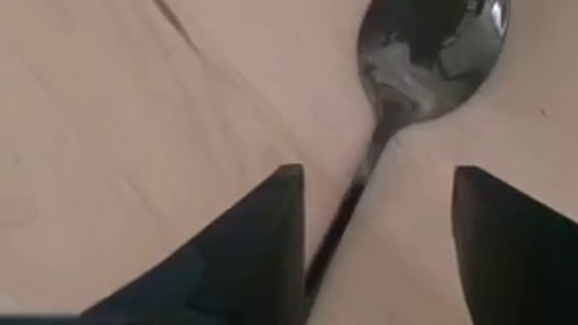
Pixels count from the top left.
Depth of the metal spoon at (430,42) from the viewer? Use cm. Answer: 16.1 cm or so.
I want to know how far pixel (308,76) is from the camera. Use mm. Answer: Approximately 181 mm.
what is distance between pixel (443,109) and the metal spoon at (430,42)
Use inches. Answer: About 0.9 in apart.
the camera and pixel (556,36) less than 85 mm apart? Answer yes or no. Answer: no
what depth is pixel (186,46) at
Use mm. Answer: Somewhere near 185 mm.
